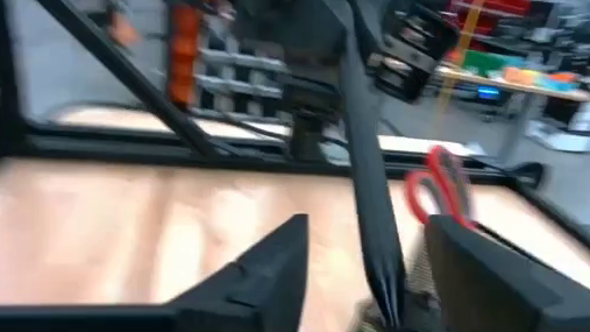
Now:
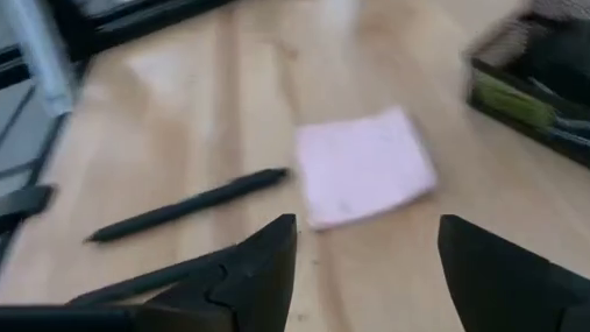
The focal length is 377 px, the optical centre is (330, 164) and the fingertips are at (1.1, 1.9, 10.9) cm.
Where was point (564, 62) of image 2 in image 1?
[421, 331]
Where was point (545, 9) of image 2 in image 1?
[415, 288]
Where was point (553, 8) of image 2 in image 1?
[419, 288]
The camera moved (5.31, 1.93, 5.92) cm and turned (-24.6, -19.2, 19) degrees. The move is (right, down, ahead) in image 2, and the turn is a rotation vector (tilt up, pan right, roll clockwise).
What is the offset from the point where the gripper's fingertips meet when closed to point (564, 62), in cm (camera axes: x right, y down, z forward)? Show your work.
In image 1: (421, 331)
Lens distortion: small
Corrected for the turn = (421, 331) rotated by (24.6, 19.2, -19) degrees = (588, 110)
Parallax in y = 110 − 62 = 48 px
Pixels from centre = 110 − 164 = -54 px
Depth = (focal length × move down − pixels from centre × move ahead) ÷ parallax = (377 × 1.93 − (-54) × 5.92) ÷ 48 = (727.61 − (-319.68)) ÷ 48 = 1047.29 ÷ 48 = 21.8 cm
Right of the camera ≈ 13.7 cm
Down from the camera ≈ -6.0 cm
Offset = (right, down, depth) − fingertips = (13.7, -6.0, 21.8) − (1.1, 1.9, 10.9) = (12.6, -7.9, 10.9) cm
Is that point where the fingertips would close? no
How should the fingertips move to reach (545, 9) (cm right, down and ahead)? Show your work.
In image 1: (415, 288)
Lens distortion: small
Corrected for the turn = (415, 288) rotated by (24.6, 19.2, -19) degrees = (573, 67)
Parallax in y = 67 − 9 = 58 px
Pixels from centre = 67 − 164 = -97 px
Depth = (focal length × move down − pixels from centre × move ahead) ÷ parallax = (377 × 1.93 − (-97) × 5.92) ÷ 58 = (727.61 − (-574.24)) ÷ 58 = 1301.85 ÷ 58 = 22.4 cm
Right of the camera ≈ 12.9 cm
Down from the camera ≈ -9.3 cm
Offset = (right, down, depth) − fingertips = (12.9, -9.3, 22.4) − (1.1, 1.9, 10.9) = (11.8, -11.2, 11.5) cm
Is that point where the fingertips would close? no
